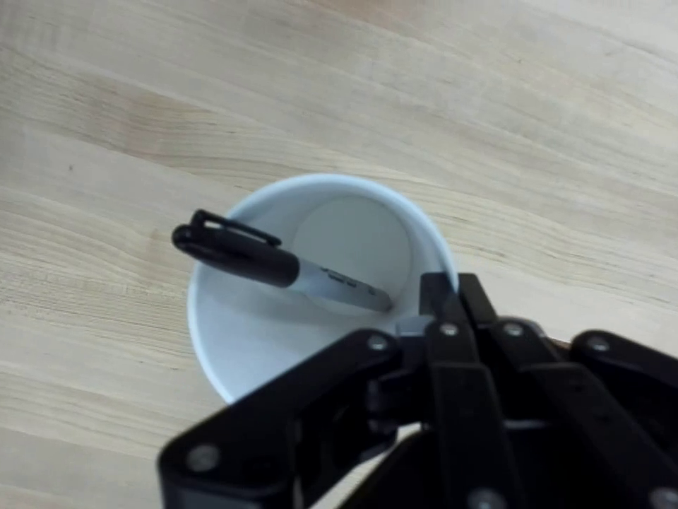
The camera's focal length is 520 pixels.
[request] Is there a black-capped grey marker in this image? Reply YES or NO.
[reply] YES
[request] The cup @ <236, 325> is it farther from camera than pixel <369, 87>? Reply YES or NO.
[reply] NO
